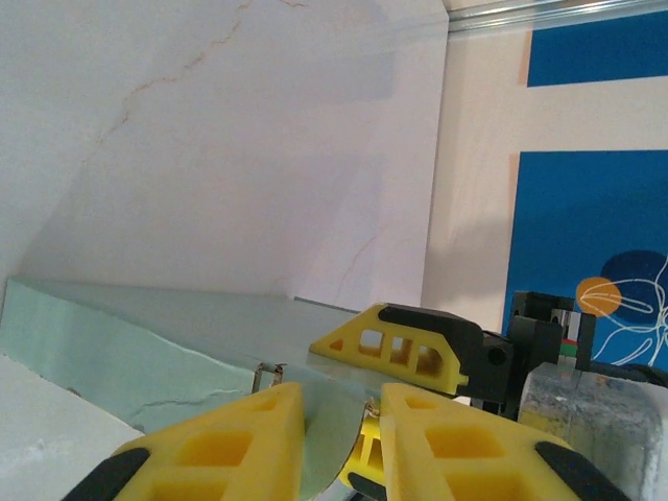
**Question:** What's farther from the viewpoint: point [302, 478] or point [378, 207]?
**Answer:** point [378, 207]

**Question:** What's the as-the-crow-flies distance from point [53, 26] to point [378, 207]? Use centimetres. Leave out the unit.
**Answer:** 36.7

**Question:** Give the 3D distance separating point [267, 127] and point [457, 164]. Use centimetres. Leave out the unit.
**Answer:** 51.9

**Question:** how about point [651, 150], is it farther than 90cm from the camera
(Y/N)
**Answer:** N

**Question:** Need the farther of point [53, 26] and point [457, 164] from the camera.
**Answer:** point [457, 164]

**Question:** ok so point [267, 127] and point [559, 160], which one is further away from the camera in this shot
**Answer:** point [559, 160]

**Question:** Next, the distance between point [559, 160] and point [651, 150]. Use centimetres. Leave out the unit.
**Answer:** 12.2

